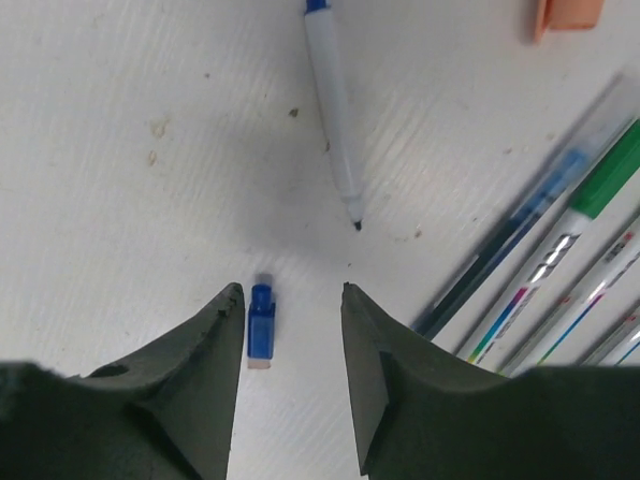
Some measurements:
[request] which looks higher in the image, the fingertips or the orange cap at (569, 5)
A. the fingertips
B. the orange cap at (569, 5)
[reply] B.
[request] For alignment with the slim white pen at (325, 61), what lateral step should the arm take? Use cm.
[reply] right by 1.2 cm
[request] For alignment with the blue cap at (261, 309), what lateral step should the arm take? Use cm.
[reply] left by 1.5 cm
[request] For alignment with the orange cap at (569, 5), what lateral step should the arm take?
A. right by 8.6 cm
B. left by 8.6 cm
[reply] A.
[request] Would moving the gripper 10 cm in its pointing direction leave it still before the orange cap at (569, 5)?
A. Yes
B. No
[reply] B.
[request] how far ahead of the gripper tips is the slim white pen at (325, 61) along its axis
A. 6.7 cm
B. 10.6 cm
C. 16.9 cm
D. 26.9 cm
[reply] A.
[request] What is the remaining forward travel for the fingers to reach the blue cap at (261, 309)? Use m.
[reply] 0.012 m
